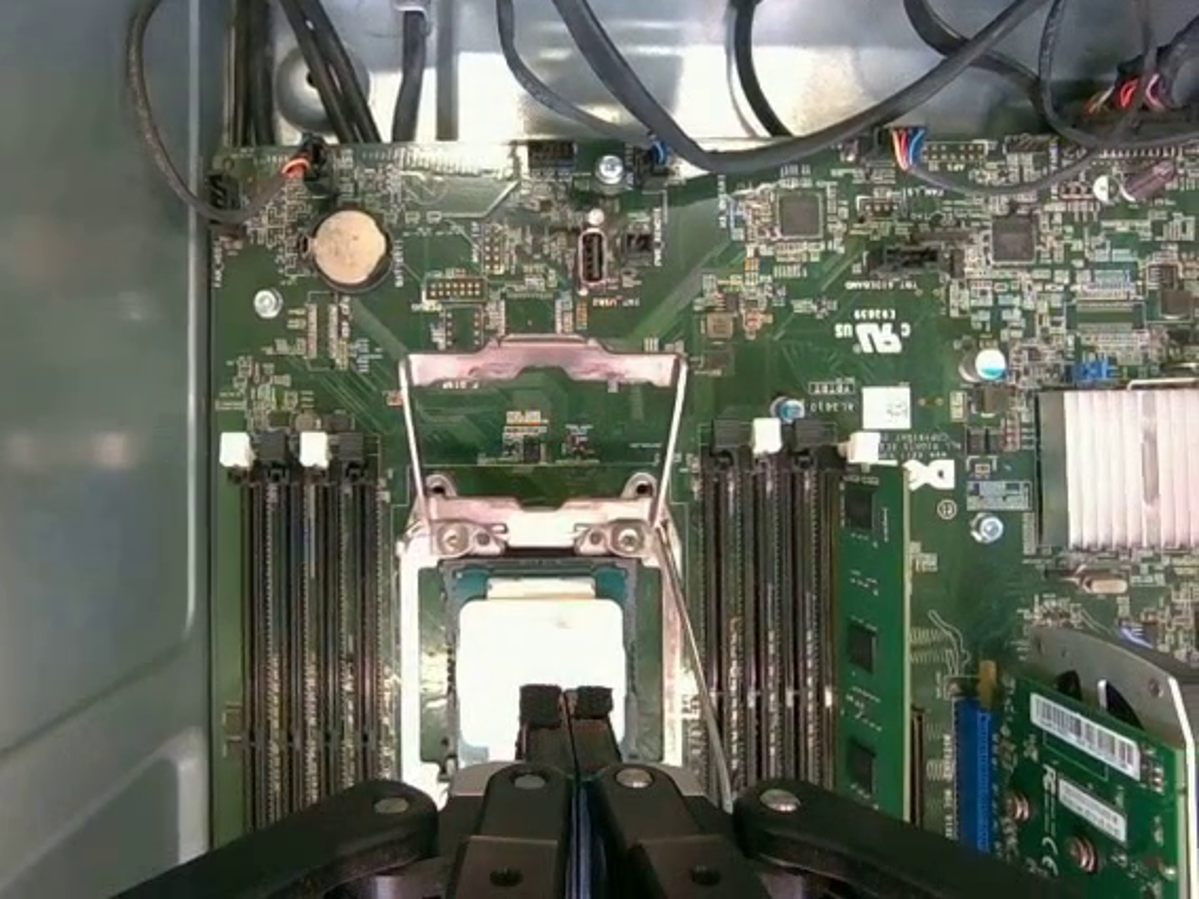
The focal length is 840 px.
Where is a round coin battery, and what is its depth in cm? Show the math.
Position in the image: (349, 250)
Endpoints: (322, 221), (375, 273)
Size in pixels = √((375 - 322)² + (273 - 221)²) = 74 px
Physical size ≈ 2.0 cm
Distance = focal length × physical size / size in pixels = 840 × 2.0 / 74 = 22.7 cm
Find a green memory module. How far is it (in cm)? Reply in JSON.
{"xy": [870, 627], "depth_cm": 20.2}
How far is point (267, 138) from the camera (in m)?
0.244
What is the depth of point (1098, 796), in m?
0.172
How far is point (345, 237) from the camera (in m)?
0.225
